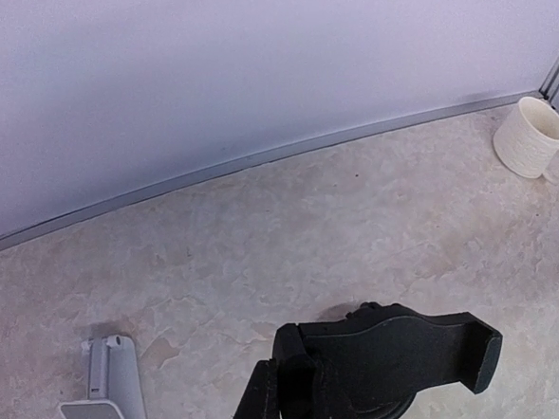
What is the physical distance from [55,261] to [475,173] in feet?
1.909

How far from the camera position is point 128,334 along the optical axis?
0.319m

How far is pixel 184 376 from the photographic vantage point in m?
0.296

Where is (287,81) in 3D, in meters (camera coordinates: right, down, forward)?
(0.008, -0.152, 0.377)

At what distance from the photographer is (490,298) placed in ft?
1.060

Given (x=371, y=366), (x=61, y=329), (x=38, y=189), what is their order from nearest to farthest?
(x=371, y=366) → (x=61, y=329) → (x=38, y=189)

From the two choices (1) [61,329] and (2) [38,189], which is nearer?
(1) [61,329]

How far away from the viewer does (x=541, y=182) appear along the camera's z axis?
0.405 m

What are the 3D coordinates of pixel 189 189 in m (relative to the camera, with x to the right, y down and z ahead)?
(-0.114, -0.026, 0.415)

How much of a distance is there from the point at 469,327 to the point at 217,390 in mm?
263

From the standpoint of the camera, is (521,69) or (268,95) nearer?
(268,95)

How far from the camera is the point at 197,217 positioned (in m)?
0.392

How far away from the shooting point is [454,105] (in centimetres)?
51.3

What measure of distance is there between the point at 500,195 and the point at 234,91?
37.7 cm

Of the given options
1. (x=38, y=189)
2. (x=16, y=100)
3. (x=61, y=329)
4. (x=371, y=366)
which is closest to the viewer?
(x=371, y=366)

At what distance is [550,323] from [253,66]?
0.467 m

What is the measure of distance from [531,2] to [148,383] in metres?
0.724

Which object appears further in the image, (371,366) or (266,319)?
(266,319)

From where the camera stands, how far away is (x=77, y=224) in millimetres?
392

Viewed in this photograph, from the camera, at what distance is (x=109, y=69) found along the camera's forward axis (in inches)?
11.21

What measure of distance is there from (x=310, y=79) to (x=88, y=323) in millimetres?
388

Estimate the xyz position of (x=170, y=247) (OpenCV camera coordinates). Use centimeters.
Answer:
(-12.6, 4.4, 37.3)

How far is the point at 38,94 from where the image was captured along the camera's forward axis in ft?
0.883
